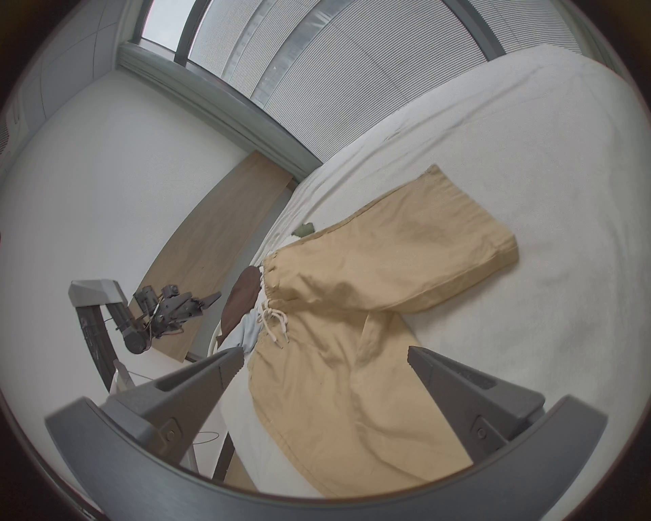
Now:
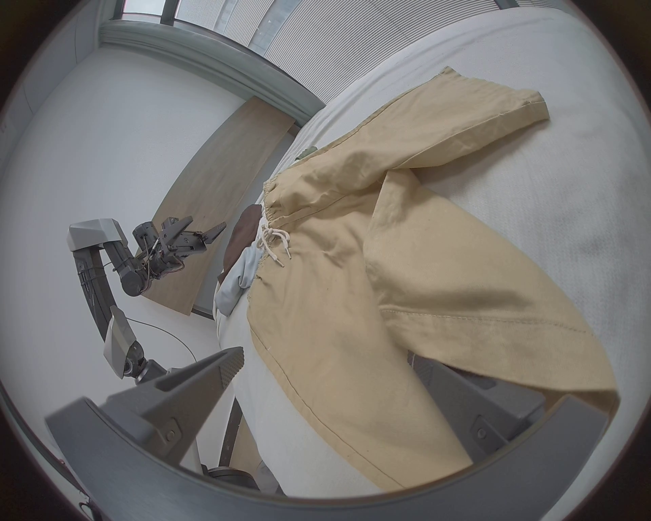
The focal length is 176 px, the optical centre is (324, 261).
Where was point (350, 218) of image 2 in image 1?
[339, 329]
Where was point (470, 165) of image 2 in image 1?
[435, 306]
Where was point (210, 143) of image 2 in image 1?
[213, 195]
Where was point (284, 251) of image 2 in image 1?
[282, 333]
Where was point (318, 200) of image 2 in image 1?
[313, 301]
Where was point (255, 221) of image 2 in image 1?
[253, 288]
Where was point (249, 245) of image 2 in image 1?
[248, 313]
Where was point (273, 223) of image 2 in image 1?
[272, 303]
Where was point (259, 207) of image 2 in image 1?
[258, 272]
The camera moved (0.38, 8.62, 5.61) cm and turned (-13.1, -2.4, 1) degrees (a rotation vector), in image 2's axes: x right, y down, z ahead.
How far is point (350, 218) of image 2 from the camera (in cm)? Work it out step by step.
In image 1: (339, 329)
Lens distortion: small
Corrected for the turn = (339, 329) rotated by (13.1, 2.4, -1) degrees = (346, 286)
Parallax in y = 286 - 218 = 68 px
Pixels from centre = 286 - 261 = 25 px
Depth = (focal length * move down - pixels from centre * move ahead) / parallax = (176 * 8.62 - 25 * 5.61) / 68 = (1517.12 - 140.25) / 68 = 1376.87 / 68 = 20.2 cm
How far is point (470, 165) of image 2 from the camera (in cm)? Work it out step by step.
In image 1: (435, 306)
Lens distortion: too large to triangulate
Depth by eye ~ 10.8 cm
